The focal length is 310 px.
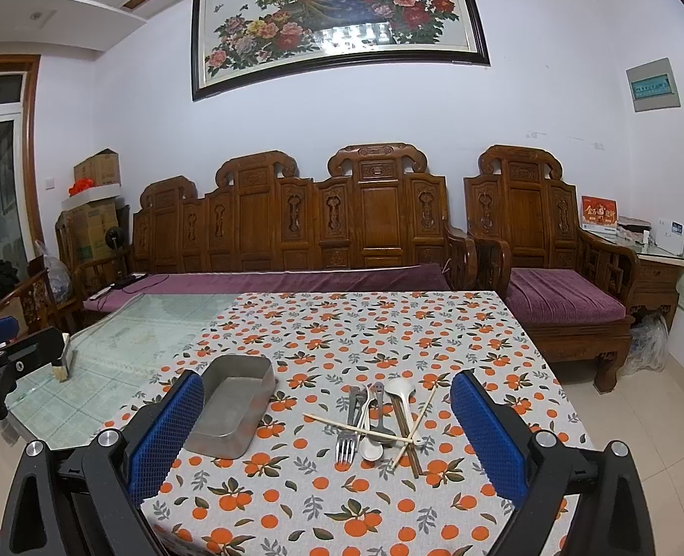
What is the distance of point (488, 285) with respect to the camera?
41.95 inches

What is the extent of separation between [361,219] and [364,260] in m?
0.215

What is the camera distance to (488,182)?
1421mm

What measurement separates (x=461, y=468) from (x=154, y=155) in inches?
92.96

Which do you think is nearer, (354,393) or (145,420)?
(145,420)

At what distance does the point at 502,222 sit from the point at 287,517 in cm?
157.7

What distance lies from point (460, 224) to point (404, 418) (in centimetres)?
133.9

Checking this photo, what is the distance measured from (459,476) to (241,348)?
0.540 metres

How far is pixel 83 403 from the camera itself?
45.0cm

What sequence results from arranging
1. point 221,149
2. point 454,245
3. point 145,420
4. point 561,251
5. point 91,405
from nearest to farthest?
point 145,420 < point 91,405 < point 454,245 < point 561,251 < point 221,149

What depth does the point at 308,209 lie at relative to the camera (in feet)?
5.310

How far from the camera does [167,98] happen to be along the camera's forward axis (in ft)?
5.285

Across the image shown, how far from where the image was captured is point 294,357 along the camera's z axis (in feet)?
2.092

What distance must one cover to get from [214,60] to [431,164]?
1515 millimetres

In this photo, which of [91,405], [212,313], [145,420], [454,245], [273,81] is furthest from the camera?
[273,81]

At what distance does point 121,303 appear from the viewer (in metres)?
1.310

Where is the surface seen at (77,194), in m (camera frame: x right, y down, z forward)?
(-1.858, -0.624, 1.493)

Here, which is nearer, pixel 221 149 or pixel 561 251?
pixel 561 251

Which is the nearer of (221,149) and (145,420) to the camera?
(145,420)

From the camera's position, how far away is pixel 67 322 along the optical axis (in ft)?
4.642

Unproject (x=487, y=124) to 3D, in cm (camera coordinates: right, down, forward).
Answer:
(79.5, -83.4, 136.8)

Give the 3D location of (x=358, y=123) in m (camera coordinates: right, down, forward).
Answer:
(0.096, -0.840, 1.503)

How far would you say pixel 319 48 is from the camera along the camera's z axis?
1.384m
